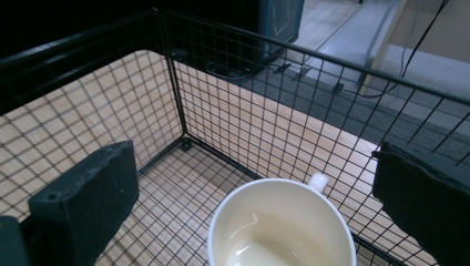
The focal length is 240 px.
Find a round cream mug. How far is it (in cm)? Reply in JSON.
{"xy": [283, 227], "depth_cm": 20.1}
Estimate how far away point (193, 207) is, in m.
0.25
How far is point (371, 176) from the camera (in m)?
0.27
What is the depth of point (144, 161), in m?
0.30
